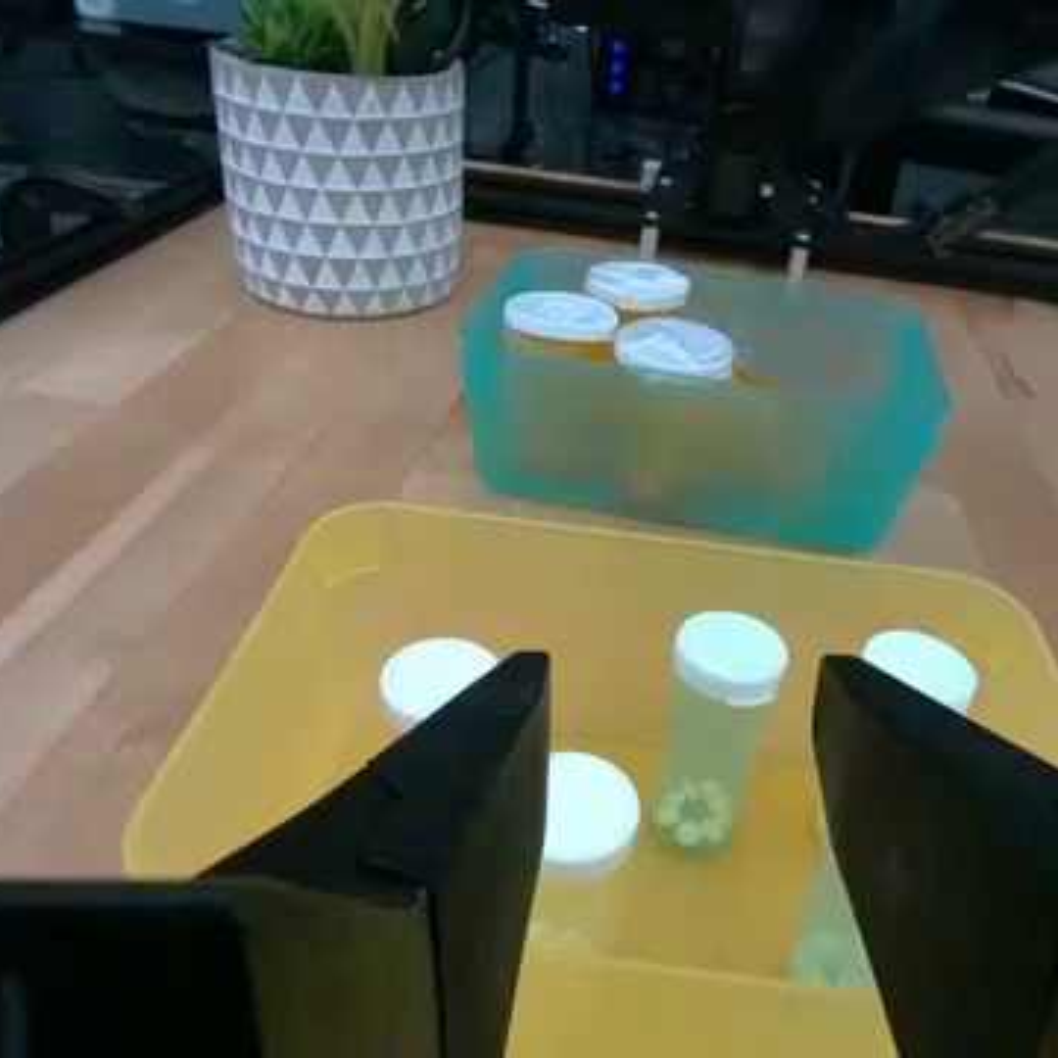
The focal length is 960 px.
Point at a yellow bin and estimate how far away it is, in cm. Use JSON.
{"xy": [404, 574], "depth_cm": 26.3}
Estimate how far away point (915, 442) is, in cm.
35.1
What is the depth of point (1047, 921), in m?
0.060
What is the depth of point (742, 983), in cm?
16.1
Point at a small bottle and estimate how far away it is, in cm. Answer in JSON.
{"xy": [730, 648], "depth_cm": 22.7}
